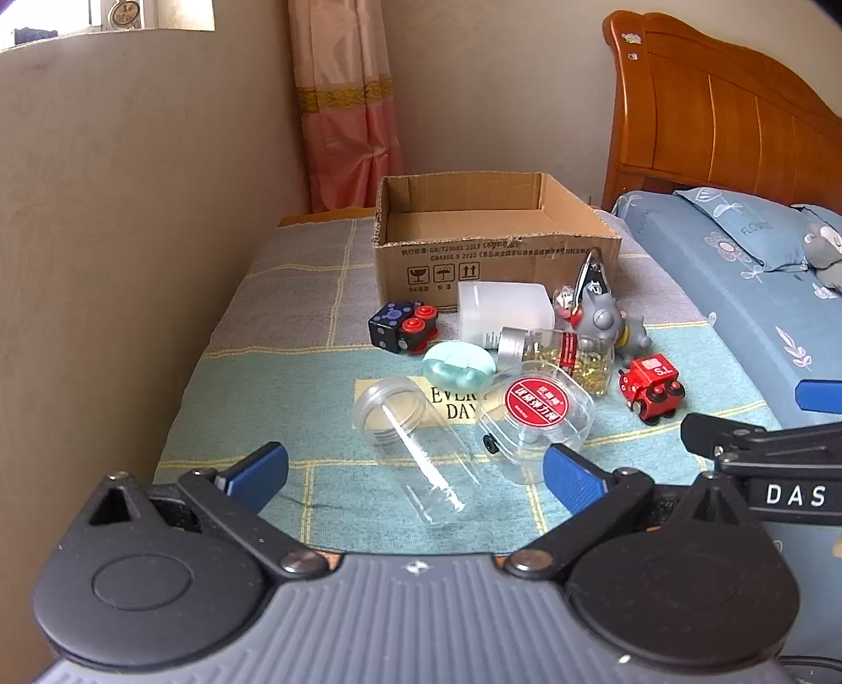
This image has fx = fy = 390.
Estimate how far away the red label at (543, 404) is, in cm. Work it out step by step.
True size ≈ 4.5 cm
Opposite edges: (505, 392), (568, 413)
Apparent size = √((568 - 505)² + (413 - 392)²) = 66 px
Depth = focal length × true size / apparent size = 390 × 4.5 / 66 = 26.6 cm
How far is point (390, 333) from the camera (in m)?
0.339
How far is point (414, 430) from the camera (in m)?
0.263
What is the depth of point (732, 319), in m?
0.583
